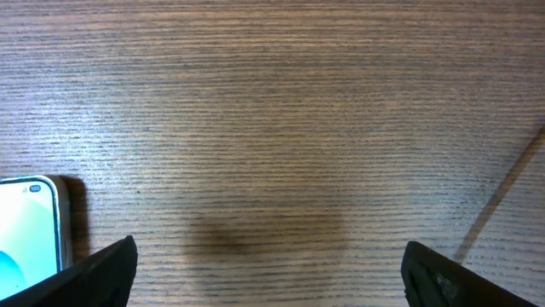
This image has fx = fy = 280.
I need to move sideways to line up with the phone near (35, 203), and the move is 9.5 centimeters left.
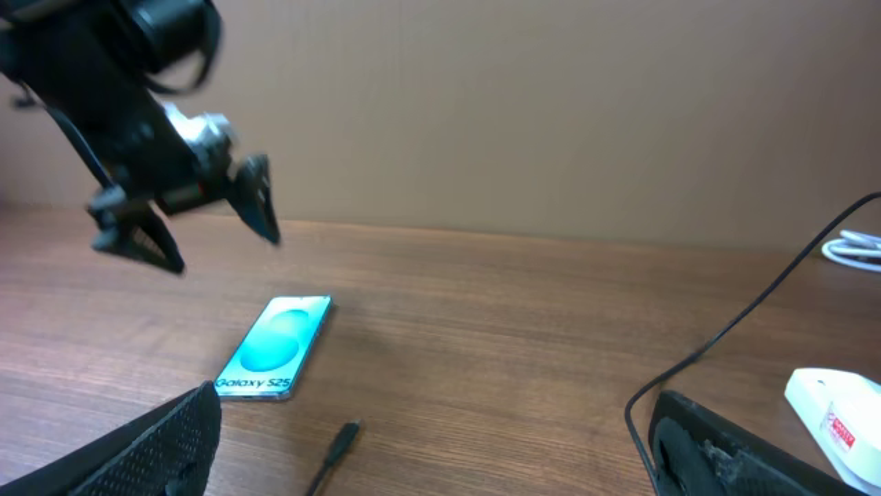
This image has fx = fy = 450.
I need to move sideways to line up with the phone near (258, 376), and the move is 14.9 centimeters left.
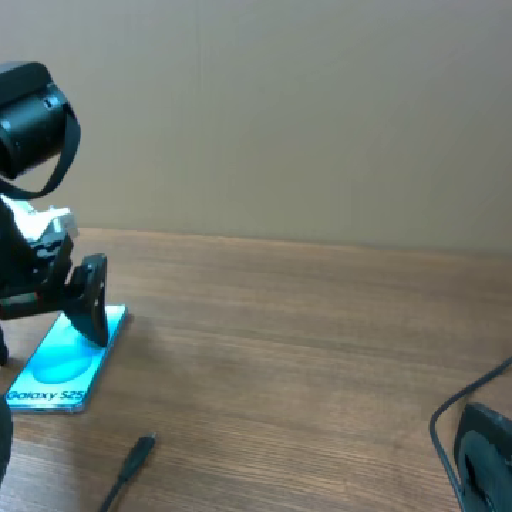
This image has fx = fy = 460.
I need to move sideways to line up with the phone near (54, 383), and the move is 14.7 centimeters left.
